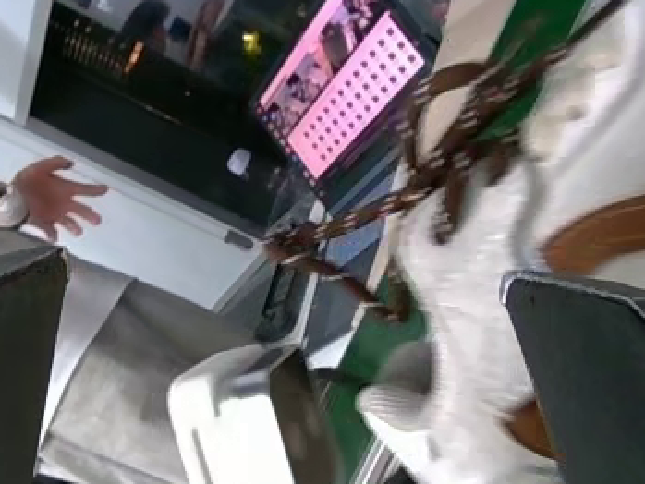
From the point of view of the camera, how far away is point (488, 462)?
16.3cm

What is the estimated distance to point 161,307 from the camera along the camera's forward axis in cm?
104.6

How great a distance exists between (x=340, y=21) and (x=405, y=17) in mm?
105

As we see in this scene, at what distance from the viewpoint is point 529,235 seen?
0.156 metres

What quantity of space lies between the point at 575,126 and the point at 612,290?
7.2cm

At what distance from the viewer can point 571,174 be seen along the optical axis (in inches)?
5.92

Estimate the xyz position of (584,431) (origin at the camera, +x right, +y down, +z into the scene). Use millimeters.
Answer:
(31, 23, 92)

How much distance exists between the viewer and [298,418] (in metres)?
0.196

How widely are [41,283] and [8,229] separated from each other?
0.951m

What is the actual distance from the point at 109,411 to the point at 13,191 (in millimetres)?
327

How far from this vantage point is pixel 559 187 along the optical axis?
15.2 centimetres

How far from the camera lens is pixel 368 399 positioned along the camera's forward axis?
0.613ft

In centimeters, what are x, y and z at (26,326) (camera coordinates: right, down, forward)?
(-3.6, 1.0, 8.5)

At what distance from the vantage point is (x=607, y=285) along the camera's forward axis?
0.092 m

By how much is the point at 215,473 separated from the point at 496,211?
9.4cm

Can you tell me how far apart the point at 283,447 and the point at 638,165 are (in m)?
0.102

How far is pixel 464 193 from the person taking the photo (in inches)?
6.52

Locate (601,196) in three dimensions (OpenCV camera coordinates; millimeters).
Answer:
(54, -9, 150)
